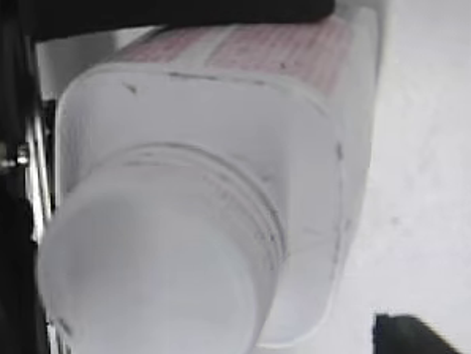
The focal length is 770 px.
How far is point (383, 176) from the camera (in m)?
0.234
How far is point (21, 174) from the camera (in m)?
0.191
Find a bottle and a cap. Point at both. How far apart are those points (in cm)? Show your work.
Bottle: pixel (296, 133), depth ≈ 13.3 cm
Cap: pixel (154, 282), depth ≈ 12.0 cm
Gap across the image ≈ 3.4 cm
Depth gap = 13.3 - 12.0 = 1.3 cm
Total distance = √(gap across the image² + depth gap²) = √(3.4² + 1.3²) = 3.6 cm
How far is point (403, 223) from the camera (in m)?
0.239
